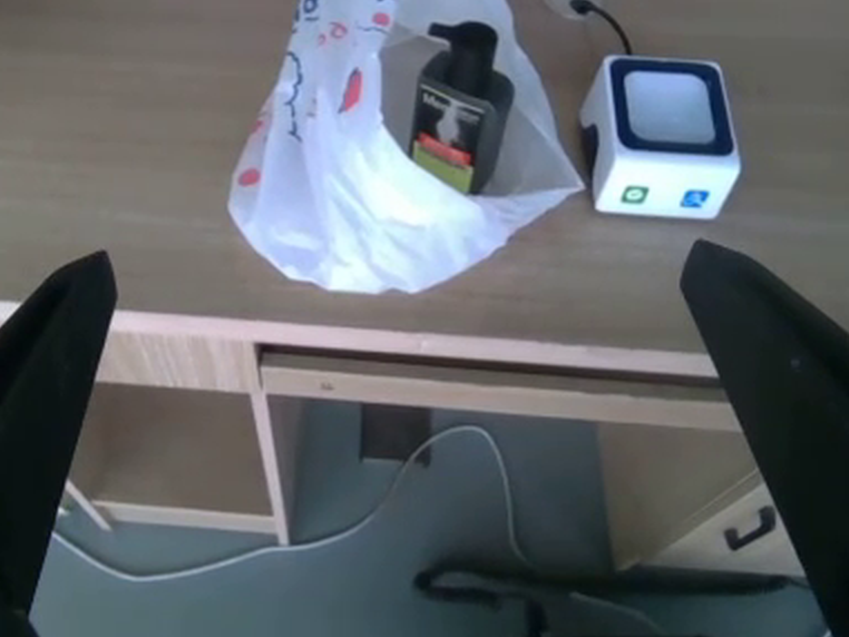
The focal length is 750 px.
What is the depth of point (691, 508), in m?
0.887
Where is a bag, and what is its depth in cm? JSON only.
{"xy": [355, 221], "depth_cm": 47.2}
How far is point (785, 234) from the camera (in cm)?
56.9
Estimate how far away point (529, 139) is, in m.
0.560
